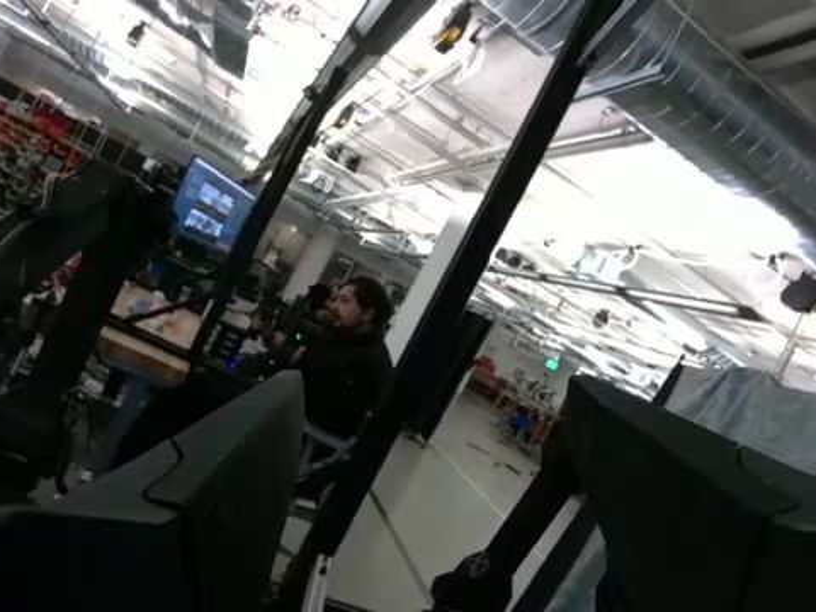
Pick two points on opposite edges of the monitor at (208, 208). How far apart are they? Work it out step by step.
Actual size ≈ 40.1 cm
Opposite edges: (192, 240), (225, 177)
Apparent size = √((225 − 192)² + (240 − 177)²) = 71 px
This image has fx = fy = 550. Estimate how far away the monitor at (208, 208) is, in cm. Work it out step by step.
Depth = focal length × actual size / apparent size = 550 × 40.1 / 71 = 310.6 cm
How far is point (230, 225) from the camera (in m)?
3.077
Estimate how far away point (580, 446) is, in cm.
10.0
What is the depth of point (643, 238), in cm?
436.1
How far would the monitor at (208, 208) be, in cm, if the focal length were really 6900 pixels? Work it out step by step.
Depth = focal length × actual size / apparent size = 6900 × 40.1 / 71 = 3897.0 cm
